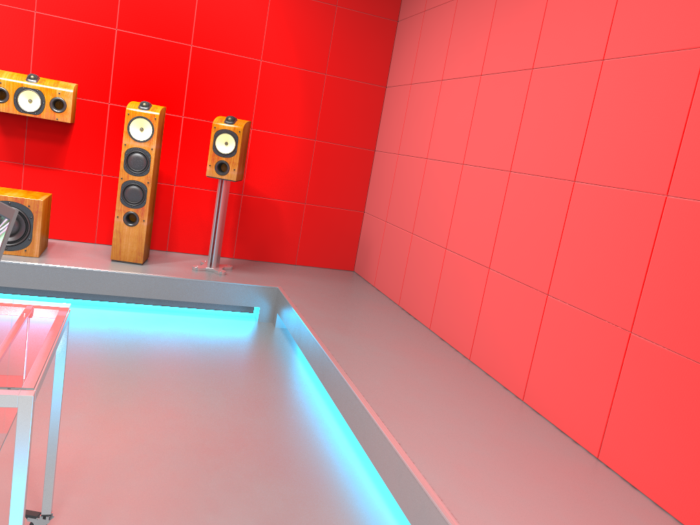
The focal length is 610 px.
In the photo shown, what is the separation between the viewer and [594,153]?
248cm

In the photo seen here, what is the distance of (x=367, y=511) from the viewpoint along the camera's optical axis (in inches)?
84.2

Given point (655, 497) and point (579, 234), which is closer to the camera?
point (655, 497)

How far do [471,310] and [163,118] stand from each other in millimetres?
2355

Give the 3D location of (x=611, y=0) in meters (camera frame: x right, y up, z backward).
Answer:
(1.06, 1.07, -2.48)

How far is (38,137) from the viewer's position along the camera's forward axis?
13.6ft

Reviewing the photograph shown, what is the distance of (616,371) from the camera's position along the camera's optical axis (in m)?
2.25

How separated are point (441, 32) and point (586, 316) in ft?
7.62

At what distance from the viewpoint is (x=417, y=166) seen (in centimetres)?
410

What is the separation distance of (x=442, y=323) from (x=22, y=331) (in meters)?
2.51

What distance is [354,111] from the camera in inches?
188

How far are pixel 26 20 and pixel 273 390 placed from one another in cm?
297

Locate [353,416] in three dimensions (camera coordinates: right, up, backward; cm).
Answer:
(1, -63, -251)

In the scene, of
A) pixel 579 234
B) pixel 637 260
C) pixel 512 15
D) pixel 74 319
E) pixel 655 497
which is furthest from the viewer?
pixel 74 319

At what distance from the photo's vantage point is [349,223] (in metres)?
4.97

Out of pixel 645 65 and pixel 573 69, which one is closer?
pixel 645 65

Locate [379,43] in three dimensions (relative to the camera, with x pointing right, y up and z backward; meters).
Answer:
(0.23, 1.69, -4.72)

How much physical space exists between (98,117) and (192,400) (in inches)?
96.1

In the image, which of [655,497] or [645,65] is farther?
[645,65]

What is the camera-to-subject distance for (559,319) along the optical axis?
2578mm

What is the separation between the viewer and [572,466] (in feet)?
7.21

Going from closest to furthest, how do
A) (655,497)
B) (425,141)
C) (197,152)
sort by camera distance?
(655,497) < (425,141) < (197,152)

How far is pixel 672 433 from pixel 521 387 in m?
0.83
